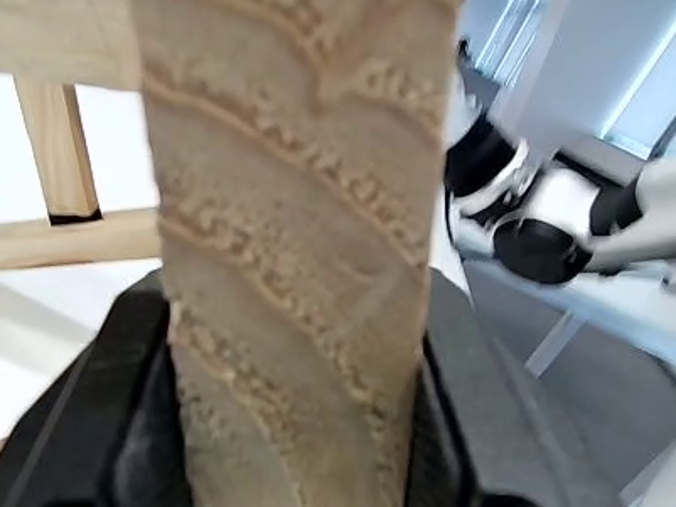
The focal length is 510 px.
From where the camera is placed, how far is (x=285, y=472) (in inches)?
2.56

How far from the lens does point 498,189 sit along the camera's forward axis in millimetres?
417

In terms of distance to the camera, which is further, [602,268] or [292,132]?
[602,268]

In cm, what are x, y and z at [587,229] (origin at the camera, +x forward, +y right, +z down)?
(39.4, 19.1, -1.8)

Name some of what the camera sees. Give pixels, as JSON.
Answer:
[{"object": "crossbar", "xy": [29, 246]}]

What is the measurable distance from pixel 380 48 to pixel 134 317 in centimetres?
4.4

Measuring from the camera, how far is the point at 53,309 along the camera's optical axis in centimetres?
31.9

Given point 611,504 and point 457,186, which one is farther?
point 457,186

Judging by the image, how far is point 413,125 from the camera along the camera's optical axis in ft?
0.182

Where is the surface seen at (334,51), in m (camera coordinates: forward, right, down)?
(0.054, 0.000, -0.021)

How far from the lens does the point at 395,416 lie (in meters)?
0.062

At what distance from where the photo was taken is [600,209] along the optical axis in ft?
1.282

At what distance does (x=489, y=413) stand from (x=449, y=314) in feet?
0.050

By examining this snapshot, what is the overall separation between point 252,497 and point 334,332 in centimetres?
2.6

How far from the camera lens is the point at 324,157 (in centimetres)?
5.6

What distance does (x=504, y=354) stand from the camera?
6.2cm

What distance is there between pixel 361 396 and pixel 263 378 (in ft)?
0.039
